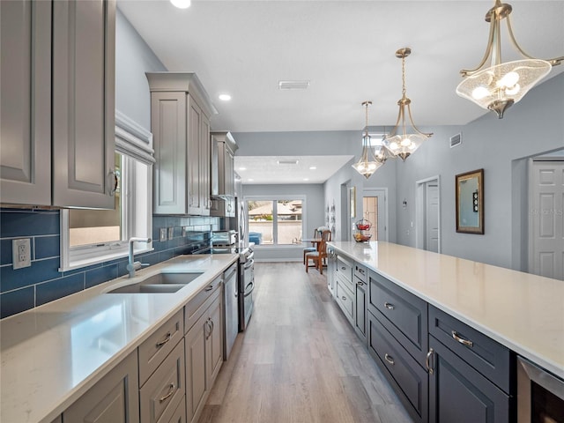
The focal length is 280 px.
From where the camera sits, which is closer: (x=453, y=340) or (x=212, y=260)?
(x=453, y=340)

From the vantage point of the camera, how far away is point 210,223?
13.9ft

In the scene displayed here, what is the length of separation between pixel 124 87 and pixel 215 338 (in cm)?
195

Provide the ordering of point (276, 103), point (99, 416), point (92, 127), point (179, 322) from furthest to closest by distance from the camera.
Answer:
1. point (276, 103)
2. point (179, 322)
3. point (92, 127)
4. point (99, 416)

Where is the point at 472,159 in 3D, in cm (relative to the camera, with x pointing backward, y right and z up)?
(-443, 300, 81)

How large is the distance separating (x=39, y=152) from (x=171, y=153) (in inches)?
61.6

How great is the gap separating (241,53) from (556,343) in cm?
261

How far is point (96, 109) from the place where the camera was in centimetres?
115

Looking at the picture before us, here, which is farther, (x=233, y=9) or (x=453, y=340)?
(x=233, y=9)

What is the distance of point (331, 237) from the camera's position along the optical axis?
7527 millimetres

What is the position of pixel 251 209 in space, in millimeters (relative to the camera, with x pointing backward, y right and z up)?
(-8750, -945, 68)

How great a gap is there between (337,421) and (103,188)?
6.32 ft

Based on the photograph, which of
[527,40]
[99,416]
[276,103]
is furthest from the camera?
[276,103]

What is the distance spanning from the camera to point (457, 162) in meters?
4.84

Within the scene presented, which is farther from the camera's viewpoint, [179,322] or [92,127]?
[179,322]

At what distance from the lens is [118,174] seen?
2.15 meters

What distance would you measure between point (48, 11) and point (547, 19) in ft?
9.77

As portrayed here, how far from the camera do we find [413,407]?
5.38 ft

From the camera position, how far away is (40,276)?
4.18ft

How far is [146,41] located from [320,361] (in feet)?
10.0

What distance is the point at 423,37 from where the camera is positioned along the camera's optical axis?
220cm

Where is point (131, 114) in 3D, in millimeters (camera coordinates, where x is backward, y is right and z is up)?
(-2070, -1105, 716)

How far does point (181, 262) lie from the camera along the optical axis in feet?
8.61
